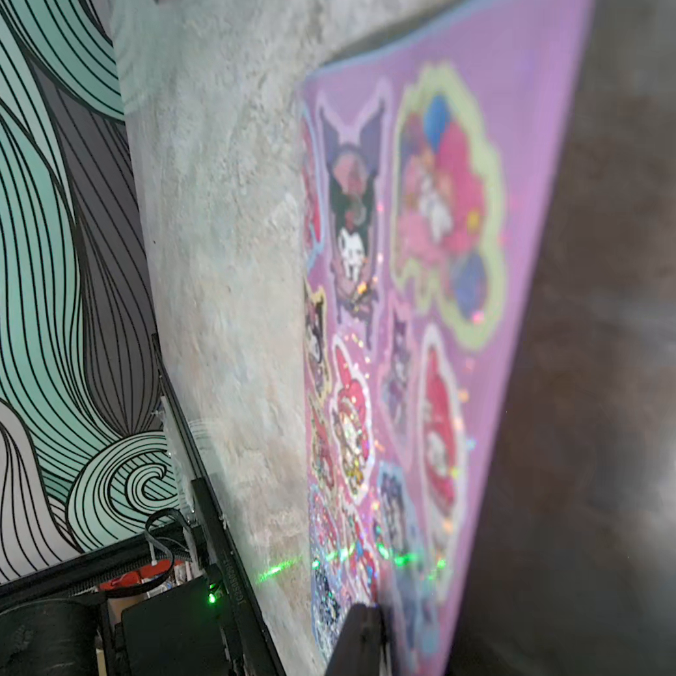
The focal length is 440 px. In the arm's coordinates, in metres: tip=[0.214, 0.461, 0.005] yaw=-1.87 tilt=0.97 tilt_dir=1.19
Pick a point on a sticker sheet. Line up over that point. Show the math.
Sticker sheet: at (399, 378)
Where the gripper would land: (381, 623)
Error right in the image ≈ 0.000 m
Error up in the image ≈ 0.053 m
Image right, in the arm's axes = (cos(yaw), sin(yaw)) = (cos(-1.87), sin(-1.87)) = (-0.295, -0.956)
Image up, in the arm's axes = (-sin(yaw), cos(yaw)) = (0.956, -0.295)
Move = error right * image right + error up * image up = 0.000 * (-0.295, -0.956) + 0.053 * (0.956, -0.295) = (0.051, -0.016) m
Target = tip + move = (0.214, 0.461) + (0.051, -0.016) = (0.265, 0.445) m
Distance to move = sqrt(0.051^2 + (-0.016)^2) = 0.053 m
Lined up before the move (within 0.02 m)? 0.053 >= 0.02, so no
